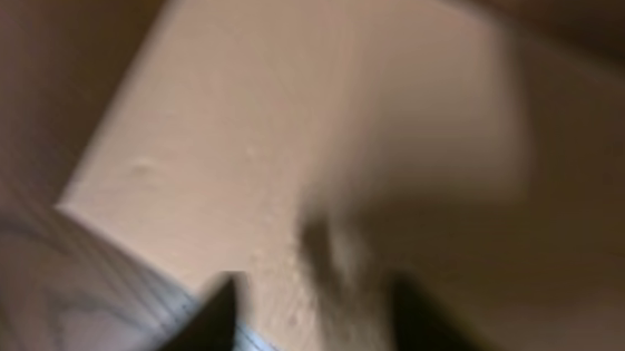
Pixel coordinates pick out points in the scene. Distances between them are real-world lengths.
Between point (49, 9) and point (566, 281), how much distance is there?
0.34 meters

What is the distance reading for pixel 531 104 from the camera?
11.5cm

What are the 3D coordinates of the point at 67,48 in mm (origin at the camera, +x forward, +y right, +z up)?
(256, -176, 91)

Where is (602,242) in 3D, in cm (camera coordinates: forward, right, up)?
(11.0, 8.9, -2.0)

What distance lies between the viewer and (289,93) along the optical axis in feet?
0.41

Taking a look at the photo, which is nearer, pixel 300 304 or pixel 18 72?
pixel 300 304

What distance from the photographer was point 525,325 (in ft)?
0.36

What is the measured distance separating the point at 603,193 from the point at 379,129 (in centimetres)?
7.1

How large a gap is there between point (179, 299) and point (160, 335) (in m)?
0.03

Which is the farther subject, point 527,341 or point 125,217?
point 125,217

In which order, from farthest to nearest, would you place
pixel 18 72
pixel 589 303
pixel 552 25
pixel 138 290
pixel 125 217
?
1. pixel 18 72
2. pixel 138 290
3. pixel 552 25
4. pixel 125 217
5. pixel 589 303

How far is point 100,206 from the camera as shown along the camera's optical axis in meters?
0.13

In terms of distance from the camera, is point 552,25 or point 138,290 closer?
point 552,25

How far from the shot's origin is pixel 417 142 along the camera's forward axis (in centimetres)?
11.9

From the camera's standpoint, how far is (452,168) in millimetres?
117

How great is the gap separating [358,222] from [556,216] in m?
0.06

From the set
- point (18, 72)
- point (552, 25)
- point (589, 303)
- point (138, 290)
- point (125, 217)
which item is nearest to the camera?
point (589, 303)

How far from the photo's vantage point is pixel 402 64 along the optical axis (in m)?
0.12

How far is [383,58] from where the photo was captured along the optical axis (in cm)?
12.2

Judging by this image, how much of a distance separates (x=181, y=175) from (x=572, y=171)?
0.13 m

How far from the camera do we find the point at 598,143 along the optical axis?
0.11 m

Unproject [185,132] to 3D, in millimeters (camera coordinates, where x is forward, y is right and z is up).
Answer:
(130, -46, 16)

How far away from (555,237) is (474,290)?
0.098 ft
